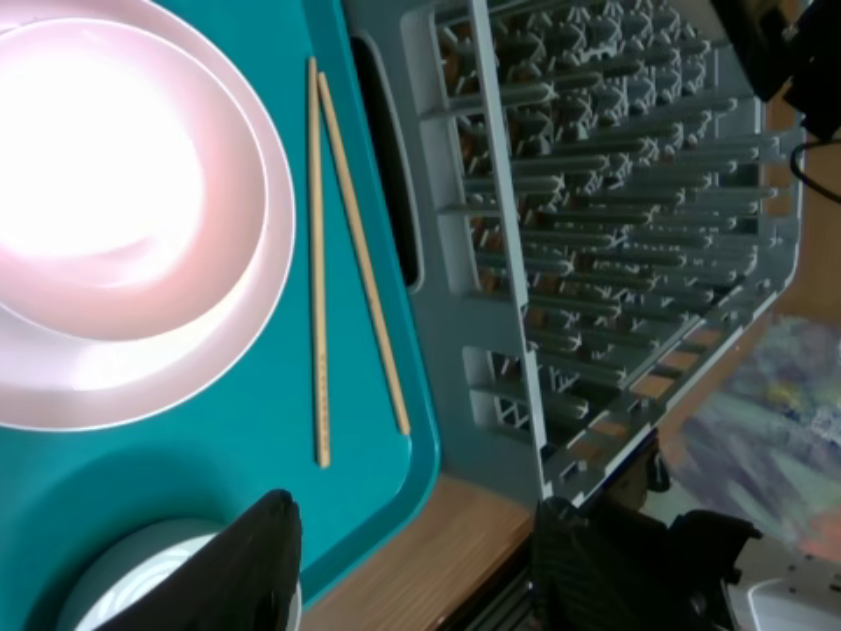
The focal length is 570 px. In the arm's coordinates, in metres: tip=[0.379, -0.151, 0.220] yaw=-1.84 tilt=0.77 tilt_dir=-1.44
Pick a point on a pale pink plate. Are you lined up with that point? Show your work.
Pale pink plate: pixel (95, 169)
Spot straight below the gripper: (119, 337)
Gap right in the picture: about 0.005 m (measured parallel to the ground, though from here the point appears left of the landing spot)
Gap up in the picture: about 0.068 m
Picture right, in the arm's axes = (cos(yaw), sin(yaw)) = (cos(-1.84), sin(-1.84)) = (-0.266, -0.964)
Picture up, in the arm's axes = (-sin(yaw), cos(yaw)) = (0.964, -0.266)
Move = gap right * picture right + gap up * picture up = 0.005 * (-0.266, -0.964) + 0.068 * (0.964, -0.266) = (0.064, -0.023) m
Goal = tip + move = (0.379, -0.151) + (0.064, -0.023) = (0.443, -0.174) m
Distance to move = sqrt(0.064^2 + (-0.023)^2) = 0.068 m
Lined up (within 0.02 m)? 0.068 >= 0.02, so no
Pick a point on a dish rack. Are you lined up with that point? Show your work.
Dish rack: pixel (594, 195)
Spot straight below the gripper: (119, 337)
Gap right in the picture: about 0.387 m
Gap up in the picture: about 0.067 m
Picture right, in the arm's axes = (cos(yaw), sin(yaw)) = (cos(-1.84), sin(-1.84)) = (-0.266, -0.964)
Picture up, in the arm's axes = (-sin(yaw), cos(yaw)) = (0.964, -0.266)
Move = gap right * picture right + gap up * picture up = 0.387 * (-0.266, -0.964) + 0.067 * (0.964, -0.266) = (-0.038, -0.391) m
Goal = tip + move = (0.379, -0.151) + (-0.038, -0.391) = (0.341, -0.542) m
Distance to move = sqrt((-0.038)^2 + (-0.391)^2) = 0.393 m
Lined up (within 0.02 m)? 0.393 >= 0.02, so no
